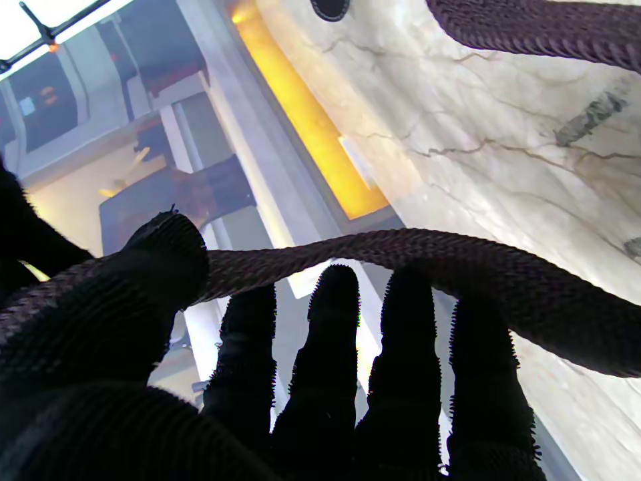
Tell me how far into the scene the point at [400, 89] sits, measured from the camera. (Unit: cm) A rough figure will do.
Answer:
31
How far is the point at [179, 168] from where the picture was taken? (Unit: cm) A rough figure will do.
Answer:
63
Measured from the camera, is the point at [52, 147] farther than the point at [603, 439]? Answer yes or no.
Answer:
Yes
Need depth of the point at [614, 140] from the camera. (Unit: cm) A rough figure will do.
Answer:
14
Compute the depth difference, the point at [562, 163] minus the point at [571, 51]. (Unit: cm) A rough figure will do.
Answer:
4
